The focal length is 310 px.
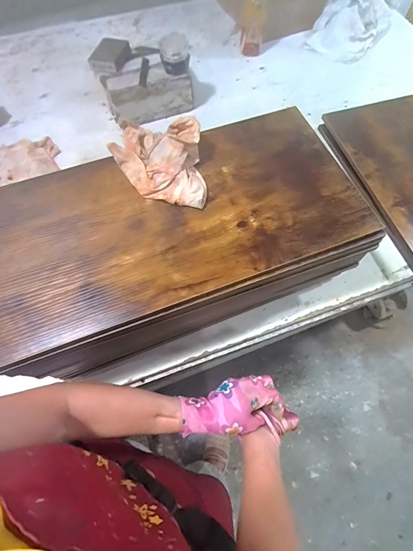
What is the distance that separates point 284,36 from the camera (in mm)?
921

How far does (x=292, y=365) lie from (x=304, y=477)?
436 mm

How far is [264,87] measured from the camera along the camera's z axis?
34.25 inches

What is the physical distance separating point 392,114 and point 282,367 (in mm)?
1051

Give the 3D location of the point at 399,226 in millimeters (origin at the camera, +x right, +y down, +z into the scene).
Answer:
(397, -101, 621)

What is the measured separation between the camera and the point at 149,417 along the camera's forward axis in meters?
0.41

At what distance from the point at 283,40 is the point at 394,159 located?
0.54 metres

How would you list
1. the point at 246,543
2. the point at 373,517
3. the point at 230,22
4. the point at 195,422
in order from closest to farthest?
the point at 246,543 < the point at 195,422 < the point at 230,22 < the point at 373,517

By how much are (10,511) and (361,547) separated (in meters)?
1.45

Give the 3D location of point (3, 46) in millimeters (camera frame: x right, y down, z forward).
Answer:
(-573, -647, 890)

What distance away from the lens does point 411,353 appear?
1.39 m

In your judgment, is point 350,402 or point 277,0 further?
point 350,402

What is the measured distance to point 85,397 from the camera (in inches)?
14.48

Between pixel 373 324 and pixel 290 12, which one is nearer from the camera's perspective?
pixel 290 12

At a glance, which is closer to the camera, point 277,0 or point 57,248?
point 57,248

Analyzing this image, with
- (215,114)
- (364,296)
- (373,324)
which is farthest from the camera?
(373,324)

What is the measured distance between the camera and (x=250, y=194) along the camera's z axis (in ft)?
1.53

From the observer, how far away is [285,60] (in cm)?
90.8

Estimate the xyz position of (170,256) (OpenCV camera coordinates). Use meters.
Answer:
(-0.049, -0.026, 0.422)

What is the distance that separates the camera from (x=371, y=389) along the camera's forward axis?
1.34 metres

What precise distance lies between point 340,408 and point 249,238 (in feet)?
3.92

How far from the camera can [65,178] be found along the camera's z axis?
48.4cm

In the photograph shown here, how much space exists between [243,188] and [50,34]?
2.868 ft
